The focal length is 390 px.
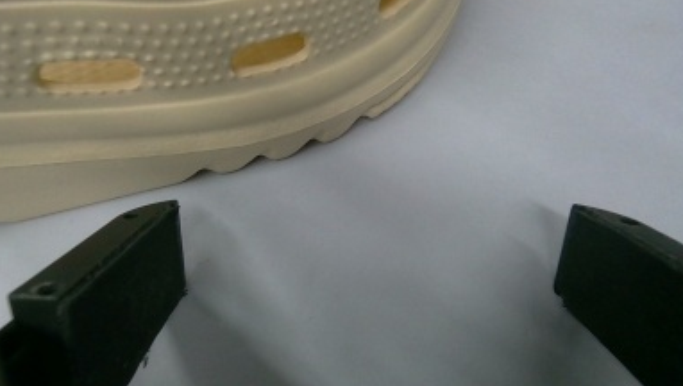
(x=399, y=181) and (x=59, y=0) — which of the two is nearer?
(x=59, y=0)

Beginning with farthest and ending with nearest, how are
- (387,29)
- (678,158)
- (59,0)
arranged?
(678,158) > (387,29) > (59,0)

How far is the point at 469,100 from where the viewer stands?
129 mm

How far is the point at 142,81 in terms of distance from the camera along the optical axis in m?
0.083

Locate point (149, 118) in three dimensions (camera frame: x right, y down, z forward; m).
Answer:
(-0.044, -0.017, 0.088)

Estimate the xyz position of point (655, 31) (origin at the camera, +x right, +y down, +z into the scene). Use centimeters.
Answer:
(11.3, -5.8, 14.2)

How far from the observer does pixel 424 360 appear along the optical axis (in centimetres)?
9.8

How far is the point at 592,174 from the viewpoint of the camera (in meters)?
0.119

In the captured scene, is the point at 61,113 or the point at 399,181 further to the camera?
the point at 399,181

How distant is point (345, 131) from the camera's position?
123 mm

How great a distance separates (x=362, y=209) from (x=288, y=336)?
0.040m

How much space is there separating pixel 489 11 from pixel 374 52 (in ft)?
0.233

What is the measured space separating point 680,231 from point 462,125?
0.067 m

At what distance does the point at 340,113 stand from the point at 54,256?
0.281 feet

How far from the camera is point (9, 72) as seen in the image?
0.234 ft

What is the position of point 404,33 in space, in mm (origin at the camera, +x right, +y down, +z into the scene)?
(17, -43, 104)

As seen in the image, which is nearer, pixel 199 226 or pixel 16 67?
pixel 16 67

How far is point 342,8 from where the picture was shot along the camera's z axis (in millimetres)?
89

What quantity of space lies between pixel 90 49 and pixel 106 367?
0.059 m

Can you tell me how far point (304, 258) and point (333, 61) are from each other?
0.173 ft

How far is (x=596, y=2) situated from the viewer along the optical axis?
14.7cm

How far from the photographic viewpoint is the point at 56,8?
0.067m

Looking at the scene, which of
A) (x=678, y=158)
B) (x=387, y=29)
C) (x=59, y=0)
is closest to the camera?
(x=59, y=0)
